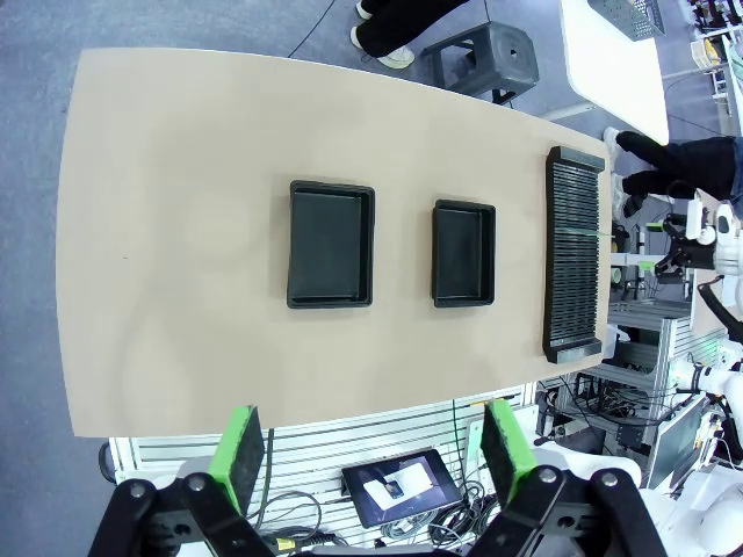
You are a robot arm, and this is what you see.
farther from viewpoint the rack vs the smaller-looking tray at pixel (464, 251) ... the rack
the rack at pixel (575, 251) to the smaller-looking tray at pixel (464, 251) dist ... 12.5in
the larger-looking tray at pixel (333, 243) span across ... 5.1in
